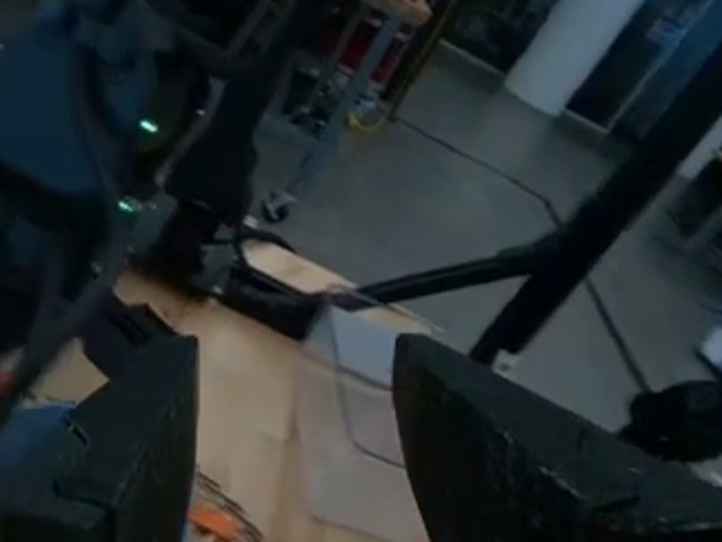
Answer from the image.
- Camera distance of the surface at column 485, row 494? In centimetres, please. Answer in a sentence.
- Seen from the camera, the surface at column 485, row 494 lies at a depth of 8.0 cm.
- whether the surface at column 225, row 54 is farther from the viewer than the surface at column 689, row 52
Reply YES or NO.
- NO
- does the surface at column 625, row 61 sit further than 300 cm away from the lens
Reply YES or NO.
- YES
